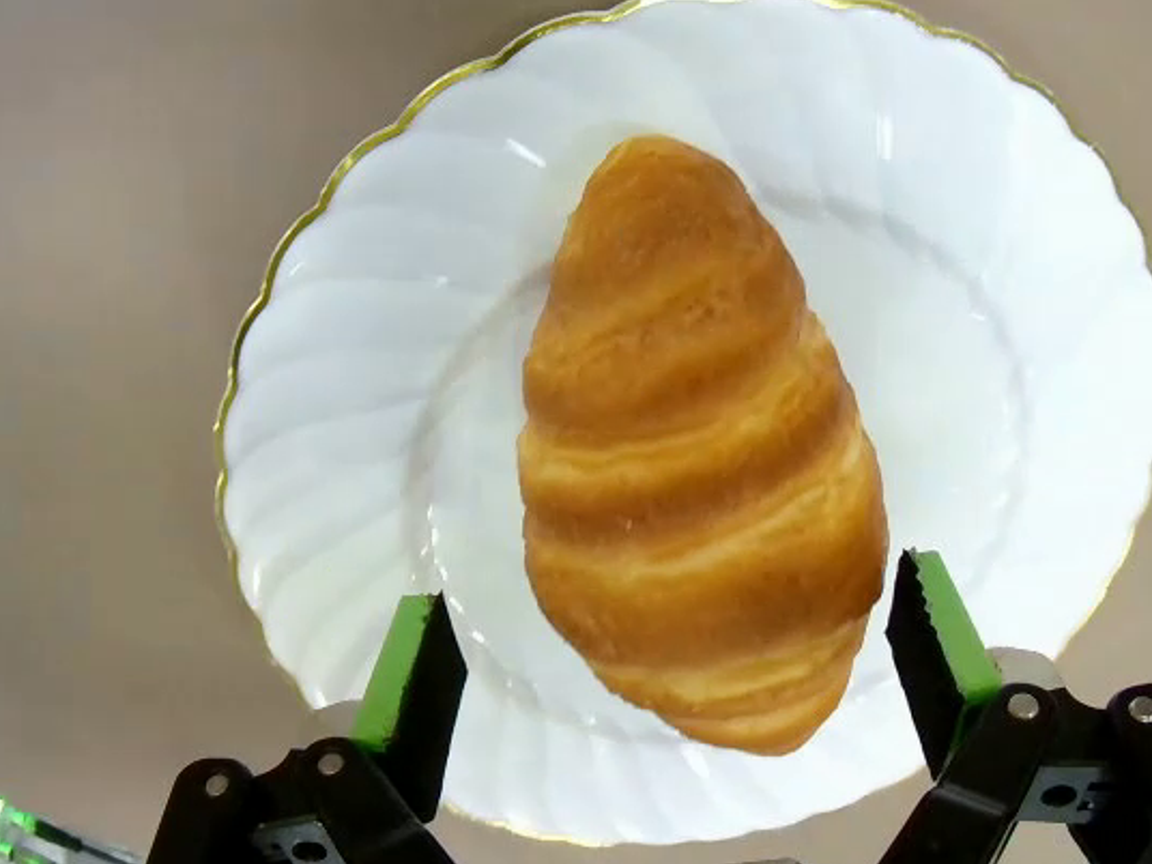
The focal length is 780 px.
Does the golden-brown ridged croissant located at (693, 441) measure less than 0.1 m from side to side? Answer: yes
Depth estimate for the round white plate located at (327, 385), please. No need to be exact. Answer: The round white plate located at (327, 385) lies at roughly 14 cm from the camera.
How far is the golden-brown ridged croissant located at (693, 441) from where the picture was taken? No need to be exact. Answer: From where the picture was taken, the golden-brown ridged croissant located at (693, 441) is about 12 cm away.
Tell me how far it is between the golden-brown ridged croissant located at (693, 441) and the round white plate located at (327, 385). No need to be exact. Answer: Between the golden-brown ridged croissant located at (693, 441) and the round white plate located at (327, 385), the distance is 7 cm.
